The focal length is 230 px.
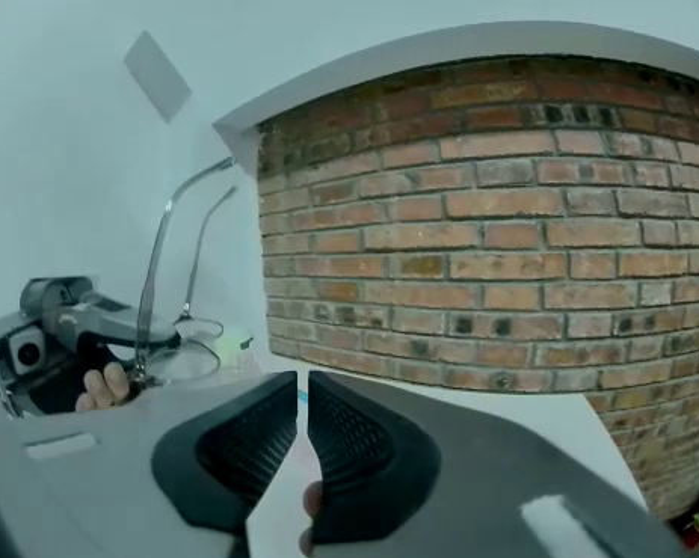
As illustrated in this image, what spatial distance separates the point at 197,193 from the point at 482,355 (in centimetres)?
74.0

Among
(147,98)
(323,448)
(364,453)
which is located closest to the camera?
(364,453)

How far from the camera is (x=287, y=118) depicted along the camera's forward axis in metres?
0.528

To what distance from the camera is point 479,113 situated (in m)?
0.380

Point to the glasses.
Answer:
(147,297)

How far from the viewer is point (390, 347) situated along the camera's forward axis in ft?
1.689

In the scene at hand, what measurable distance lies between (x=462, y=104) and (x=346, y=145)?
0.271 m

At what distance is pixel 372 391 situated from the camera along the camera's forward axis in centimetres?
8.8

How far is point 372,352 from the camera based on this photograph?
53.1 centimetres

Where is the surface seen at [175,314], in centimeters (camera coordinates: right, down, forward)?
(-39.7, 9.0, 43.3)

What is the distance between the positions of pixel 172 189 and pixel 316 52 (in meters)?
0.438

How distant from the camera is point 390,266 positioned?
49.2cm

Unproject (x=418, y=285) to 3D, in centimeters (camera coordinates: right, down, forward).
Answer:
(14.5, 1.5, 47.6)

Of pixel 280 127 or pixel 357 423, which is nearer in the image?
pixel 357 423

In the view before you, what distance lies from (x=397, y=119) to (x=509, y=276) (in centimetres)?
39.6

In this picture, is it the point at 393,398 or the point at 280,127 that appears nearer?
the point at 393,398

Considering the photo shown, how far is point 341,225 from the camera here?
51.8 cm

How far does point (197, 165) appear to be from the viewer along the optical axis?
44.1cm
